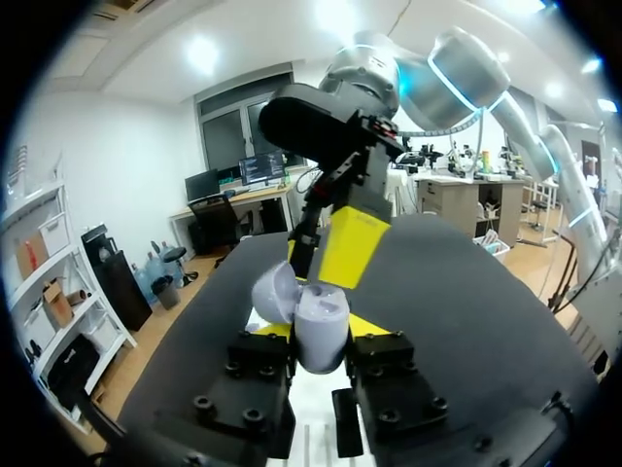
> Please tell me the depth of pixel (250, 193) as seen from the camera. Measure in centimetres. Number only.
230.4
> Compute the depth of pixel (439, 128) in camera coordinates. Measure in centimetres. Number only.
22.0
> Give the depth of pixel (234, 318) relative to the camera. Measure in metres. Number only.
0.312
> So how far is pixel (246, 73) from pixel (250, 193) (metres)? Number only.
1.955
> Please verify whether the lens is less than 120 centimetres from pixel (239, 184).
Nope
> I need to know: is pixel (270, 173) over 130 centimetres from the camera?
Yep
